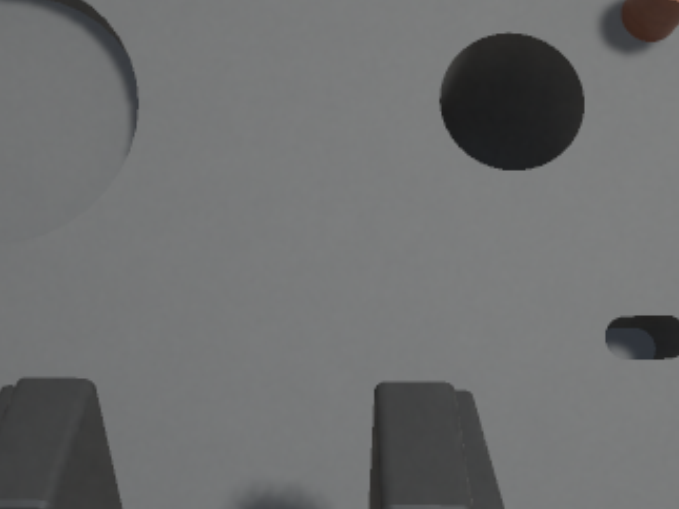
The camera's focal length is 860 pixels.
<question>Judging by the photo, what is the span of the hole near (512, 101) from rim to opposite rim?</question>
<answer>0.023 meters</answer>
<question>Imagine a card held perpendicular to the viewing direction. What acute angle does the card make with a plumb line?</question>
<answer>76 degrees</answer>
